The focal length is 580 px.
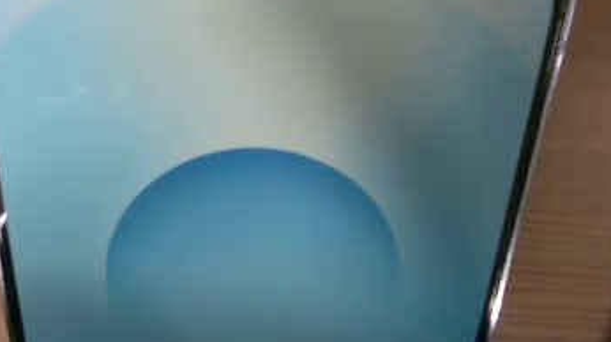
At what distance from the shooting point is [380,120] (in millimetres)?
75

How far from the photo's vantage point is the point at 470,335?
88 millimetres

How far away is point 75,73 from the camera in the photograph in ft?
0.226

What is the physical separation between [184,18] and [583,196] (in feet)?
0.472

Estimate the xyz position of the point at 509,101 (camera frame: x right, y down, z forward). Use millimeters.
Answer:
(26, -9, 76)

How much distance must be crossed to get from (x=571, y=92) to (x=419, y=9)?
0.110 metres

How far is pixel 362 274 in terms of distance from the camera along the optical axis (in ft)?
0.271

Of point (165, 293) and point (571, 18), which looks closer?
point (165, 293)

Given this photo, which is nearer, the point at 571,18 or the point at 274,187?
the point at 274,187

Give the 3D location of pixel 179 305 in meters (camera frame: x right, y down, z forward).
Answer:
(-0.018, 0.020, 0.081)

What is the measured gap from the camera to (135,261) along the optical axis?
78mm

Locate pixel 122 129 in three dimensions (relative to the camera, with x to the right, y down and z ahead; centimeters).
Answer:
(-2.4, -0.5, 7.2)

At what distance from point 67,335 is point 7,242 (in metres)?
0.017

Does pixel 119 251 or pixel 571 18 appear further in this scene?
pixel 571 18

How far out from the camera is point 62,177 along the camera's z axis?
73 millimetres

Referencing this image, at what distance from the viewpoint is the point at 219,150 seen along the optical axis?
74 millimetres

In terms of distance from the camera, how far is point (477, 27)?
72mm

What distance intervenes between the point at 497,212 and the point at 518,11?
0.027m

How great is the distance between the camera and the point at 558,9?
0.073 meters

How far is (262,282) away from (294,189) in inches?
0.59

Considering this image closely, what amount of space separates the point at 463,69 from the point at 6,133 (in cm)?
5.8
